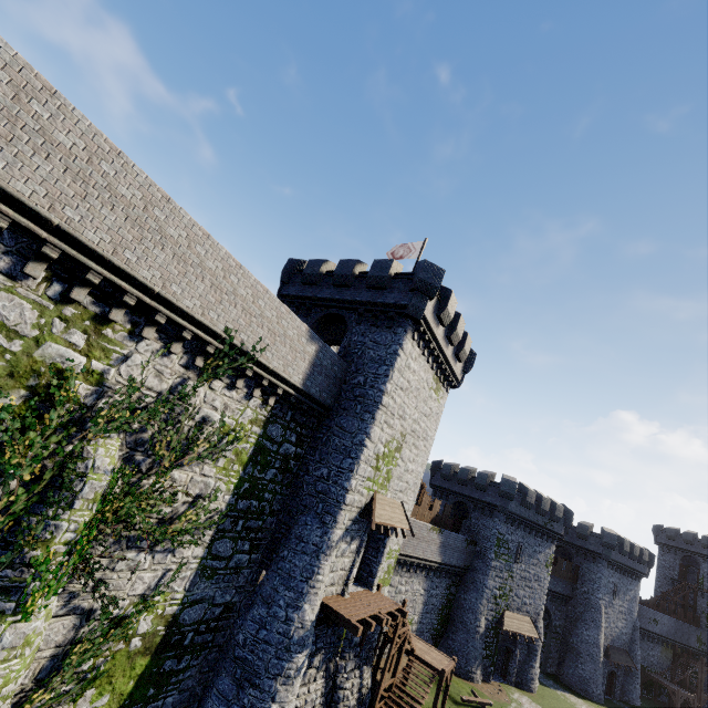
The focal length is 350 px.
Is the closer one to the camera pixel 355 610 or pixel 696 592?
pixel 355 610

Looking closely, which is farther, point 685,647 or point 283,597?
point 685,647

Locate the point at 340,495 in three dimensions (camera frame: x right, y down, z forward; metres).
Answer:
(-0.64, 6.50, 16.31)

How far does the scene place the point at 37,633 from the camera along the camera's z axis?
8.84m

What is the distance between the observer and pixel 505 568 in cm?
3403

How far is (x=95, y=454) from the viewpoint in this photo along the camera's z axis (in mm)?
9836

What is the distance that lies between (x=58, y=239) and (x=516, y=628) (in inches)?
1714

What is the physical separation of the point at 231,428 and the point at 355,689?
53.9ft

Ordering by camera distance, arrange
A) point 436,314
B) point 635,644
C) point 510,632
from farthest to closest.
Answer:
1. point 635,644
2. point 510,632
3. point 436,314

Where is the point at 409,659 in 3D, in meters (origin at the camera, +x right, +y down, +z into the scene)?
(3.48, 19.04, 22.03)

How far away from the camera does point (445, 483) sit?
135 feet

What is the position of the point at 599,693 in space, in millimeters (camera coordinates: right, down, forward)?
(26303, 36397, 38000)

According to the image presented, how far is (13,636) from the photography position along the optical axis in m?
8.31

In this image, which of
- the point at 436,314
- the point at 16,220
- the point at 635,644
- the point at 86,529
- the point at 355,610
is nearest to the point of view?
the point at 16,220

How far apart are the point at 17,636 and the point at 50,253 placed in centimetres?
906

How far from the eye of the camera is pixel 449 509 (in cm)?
3262

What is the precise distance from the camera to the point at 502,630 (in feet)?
104

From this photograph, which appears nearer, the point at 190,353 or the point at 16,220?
the point at 16,220

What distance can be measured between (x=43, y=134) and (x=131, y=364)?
19.1ft

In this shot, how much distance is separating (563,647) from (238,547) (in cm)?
4765

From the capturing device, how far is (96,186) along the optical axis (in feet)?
28.7

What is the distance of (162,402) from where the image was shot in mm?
11133

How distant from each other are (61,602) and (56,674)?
222 centimetres
